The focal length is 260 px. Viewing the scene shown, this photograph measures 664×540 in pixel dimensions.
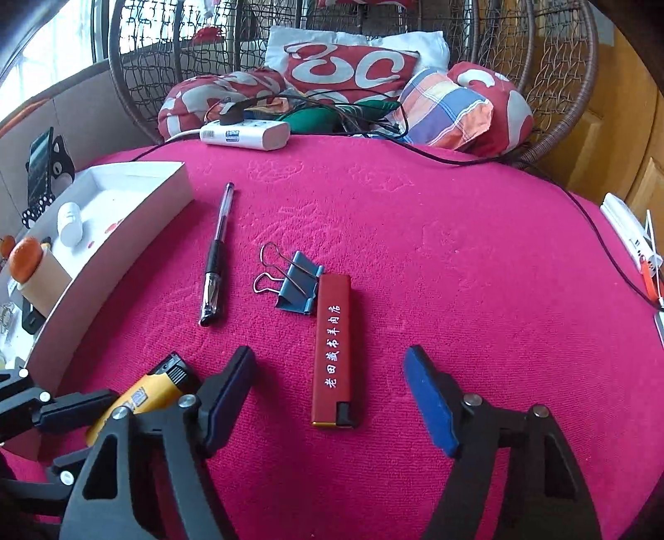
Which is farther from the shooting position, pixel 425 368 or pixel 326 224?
pixel 326 224

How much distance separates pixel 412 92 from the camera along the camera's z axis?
40.5 cm

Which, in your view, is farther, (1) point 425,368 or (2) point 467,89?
(2) point 467,89

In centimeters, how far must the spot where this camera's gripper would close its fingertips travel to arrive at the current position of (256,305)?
5.0

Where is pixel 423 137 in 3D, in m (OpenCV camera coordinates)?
(0.135, -0.206, 0.309)

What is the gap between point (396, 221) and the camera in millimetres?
185

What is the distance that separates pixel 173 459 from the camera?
4.4 cm

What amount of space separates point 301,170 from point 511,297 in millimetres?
216

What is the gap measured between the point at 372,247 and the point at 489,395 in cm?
11.7

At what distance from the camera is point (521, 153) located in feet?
0.851

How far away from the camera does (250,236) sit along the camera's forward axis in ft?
0.581

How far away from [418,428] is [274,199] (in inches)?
7.66

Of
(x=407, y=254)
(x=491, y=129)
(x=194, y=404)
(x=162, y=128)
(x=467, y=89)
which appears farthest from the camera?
(x=162, y=128)

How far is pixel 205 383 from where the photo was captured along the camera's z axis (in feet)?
0.260

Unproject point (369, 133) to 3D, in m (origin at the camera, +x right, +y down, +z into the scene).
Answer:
(0.055, -0.204, 0.311)

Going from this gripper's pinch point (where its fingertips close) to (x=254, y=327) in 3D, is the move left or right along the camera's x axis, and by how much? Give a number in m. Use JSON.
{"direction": "left", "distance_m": 0.042}

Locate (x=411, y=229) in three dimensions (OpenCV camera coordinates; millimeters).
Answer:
(60, -38, 180)

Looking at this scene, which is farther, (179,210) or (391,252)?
(179,210)

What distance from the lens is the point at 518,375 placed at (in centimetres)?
10.7

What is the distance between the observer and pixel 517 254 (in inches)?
6.46

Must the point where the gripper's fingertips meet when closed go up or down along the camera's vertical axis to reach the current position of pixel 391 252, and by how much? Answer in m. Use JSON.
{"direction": "up", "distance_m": 0.055}

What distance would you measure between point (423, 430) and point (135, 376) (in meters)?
0.156

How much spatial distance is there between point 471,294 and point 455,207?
0.314 ft

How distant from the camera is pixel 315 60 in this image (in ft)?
1.656

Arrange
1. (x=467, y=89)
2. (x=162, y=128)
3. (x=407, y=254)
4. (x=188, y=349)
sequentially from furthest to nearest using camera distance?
(x=162, y=128)
(x=467, y=89)
(x=407, y=254)
(x=188, y=349)

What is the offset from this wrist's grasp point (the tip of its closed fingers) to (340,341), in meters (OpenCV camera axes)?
(0.004, -0.009, -0.015)

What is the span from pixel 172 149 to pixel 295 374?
15.44 inches
